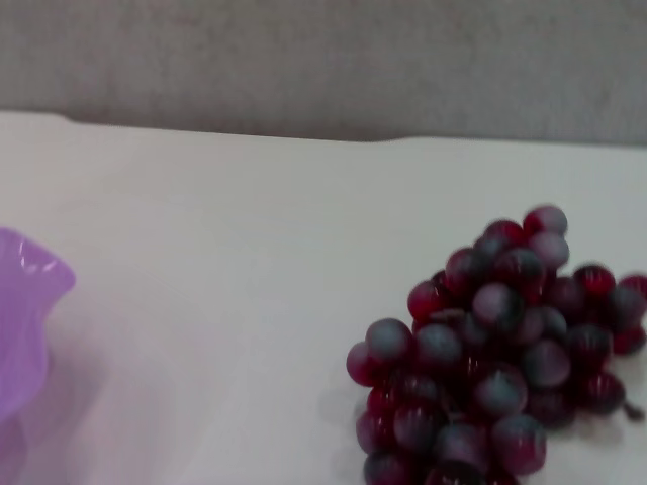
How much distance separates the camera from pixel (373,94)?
Pixel (373,94) sits about 56.3 centimeters away.

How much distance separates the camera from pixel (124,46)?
Pixel (124,46) sits about 62.2 centimeters away.

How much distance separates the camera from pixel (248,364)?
Pixel (248,364) sits about 29.2 centimeters away.

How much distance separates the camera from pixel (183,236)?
Pixel (183,236) sits about 41.2 centimeters away.

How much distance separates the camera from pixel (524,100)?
Pixel (524,100) sits about 52.4 centimeters away.

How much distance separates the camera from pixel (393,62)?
Pixel (393,62) sits about 54.2 centimeters away.

